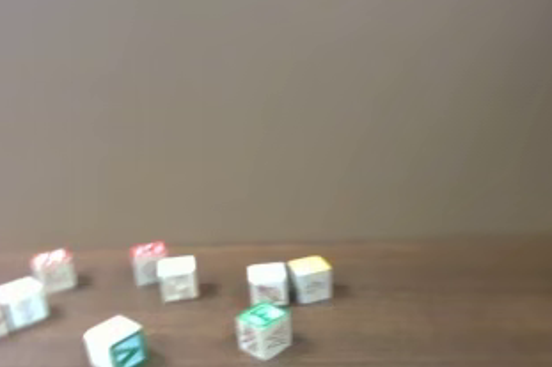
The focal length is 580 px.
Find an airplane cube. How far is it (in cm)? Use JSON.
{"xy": [112, 337], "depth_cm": 41.5}
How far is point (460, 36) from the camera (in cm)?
54.4
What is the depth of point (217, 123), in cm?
57.7
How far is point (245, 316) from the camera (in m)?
0.438
